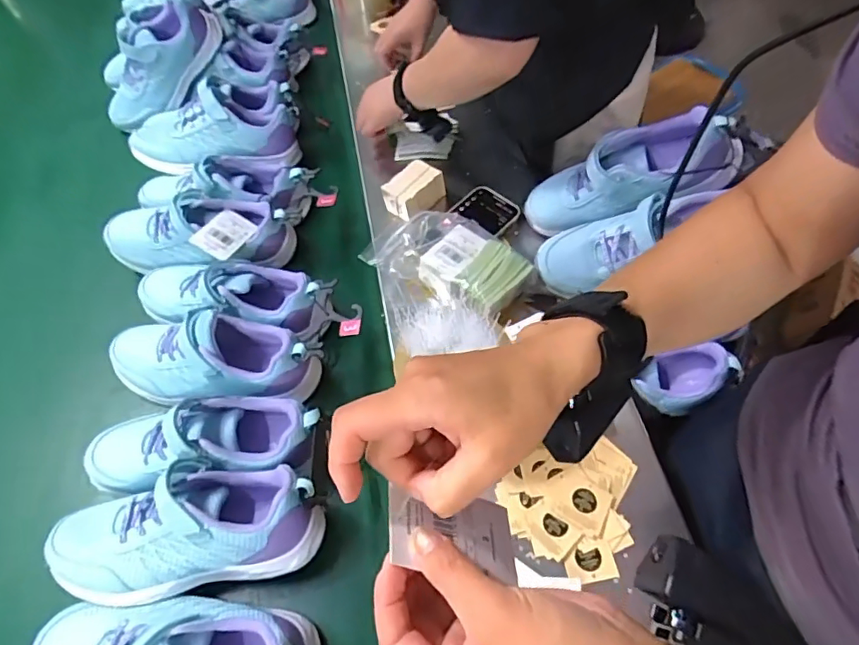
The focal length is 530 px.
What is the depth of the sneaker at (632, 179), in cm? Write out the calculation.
Edge pixels: (524, 205), (741, 144)
Actual span across the view ≈ 25.3 cm
Span in the image = √((741 − 524)² + (205 − 144)²) = 225 px
Distance = focal length × actual span ÷ span in the image = 530 × 25.3 ÷ 225 = 59.6 cm
